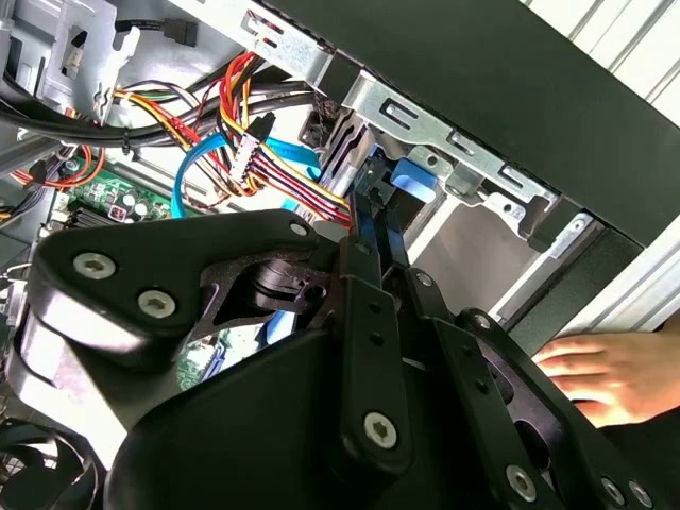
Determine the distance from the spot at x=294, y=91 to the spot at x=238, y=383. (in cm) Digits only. 18.0
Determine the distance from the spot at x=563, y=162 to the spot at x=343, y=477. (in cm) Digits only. 12.0
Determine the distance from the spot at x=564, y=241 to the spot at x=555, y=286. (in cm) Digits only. 1.7
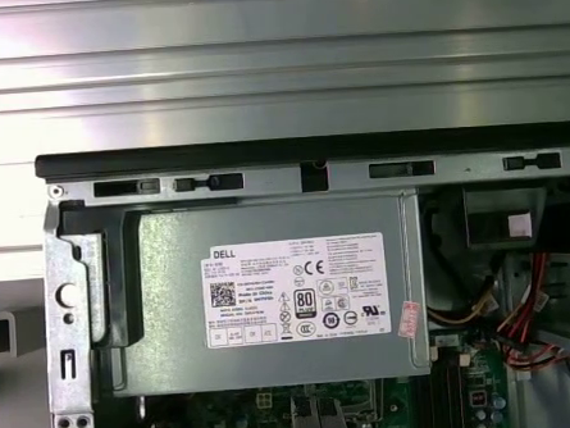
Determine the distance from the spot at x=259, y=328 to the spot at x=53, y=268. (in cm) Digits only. 8.6
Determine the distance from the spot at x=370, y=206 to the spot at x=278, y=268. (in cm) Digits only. 4.7
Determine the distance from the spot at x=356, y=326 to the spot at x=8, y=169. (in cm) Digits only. 29.7
